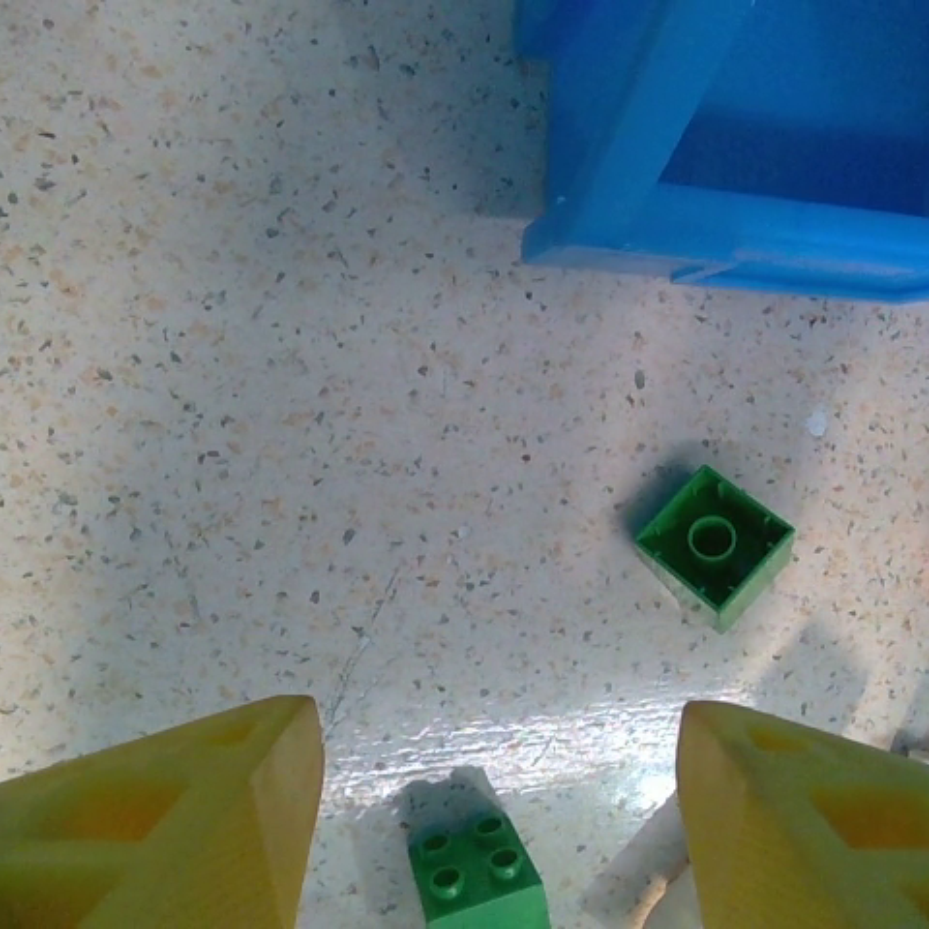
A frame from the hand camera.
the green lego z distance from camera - 8 inches
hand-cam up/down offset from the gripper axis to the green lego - Down by 5 inches
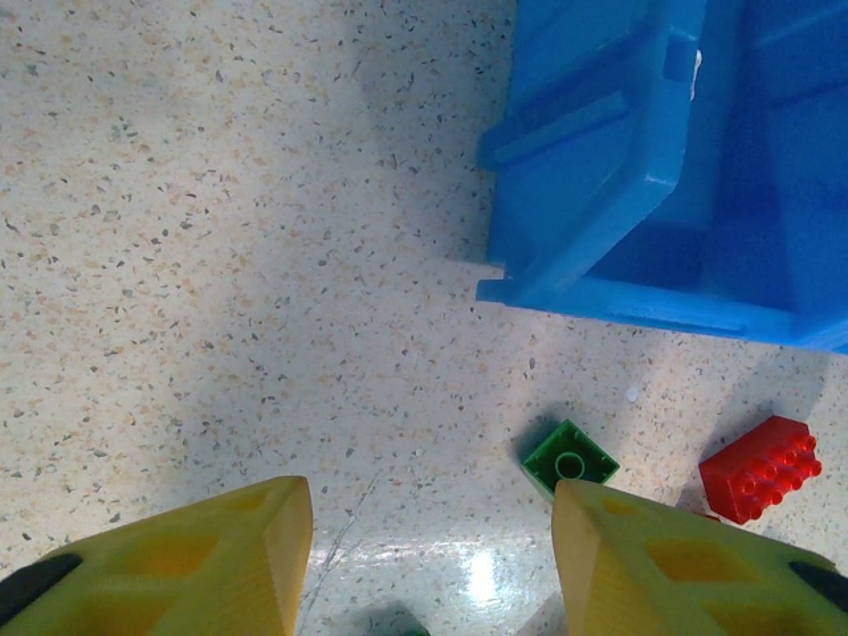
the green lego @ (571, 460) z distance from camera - 10 inches
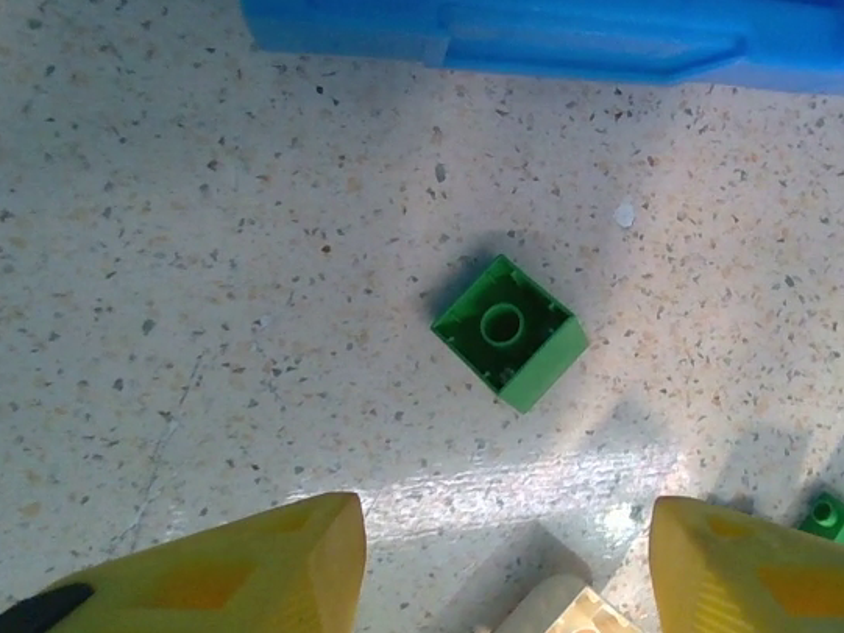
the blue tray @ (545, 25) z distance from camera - 5 inches
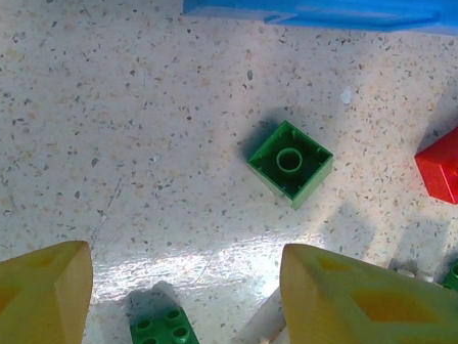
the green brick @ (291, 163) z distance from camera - 8 inches
